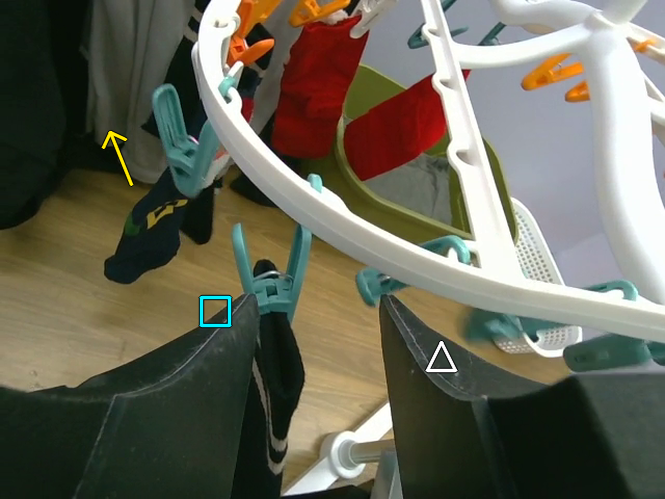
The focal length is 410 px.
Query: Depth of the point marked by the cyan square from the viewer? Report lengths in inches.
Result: 20.8 inches.
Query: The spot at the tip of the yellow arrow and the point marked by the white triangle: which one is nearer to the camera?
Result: The point marked by the white triangle.
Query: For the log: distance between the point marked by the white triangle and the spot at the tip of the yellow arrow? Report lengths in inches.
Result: 18.4 inches.
